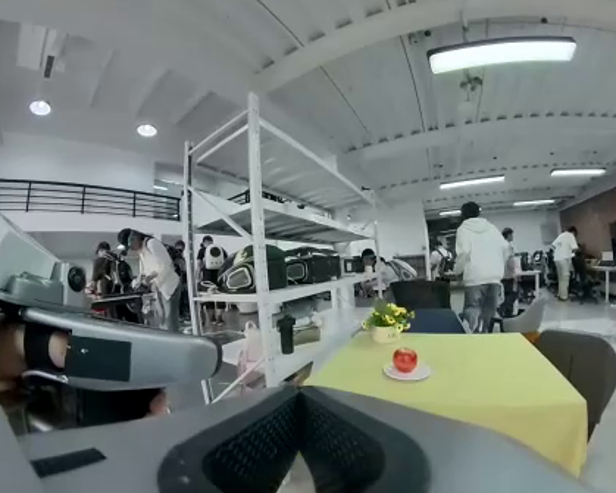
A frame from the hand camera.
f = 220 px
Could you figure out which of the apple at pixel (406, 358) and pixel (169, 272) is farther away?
pixel (169, 272)

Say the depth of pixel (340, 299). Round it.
roughly 2.9 meters

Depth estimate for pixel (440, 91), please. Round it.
roughly 2.1 meters

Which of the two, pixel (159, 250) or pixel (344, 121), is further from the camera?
pixel (344, 121)

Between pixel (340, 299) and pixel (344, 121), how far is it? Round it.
roughly 2.3 meters

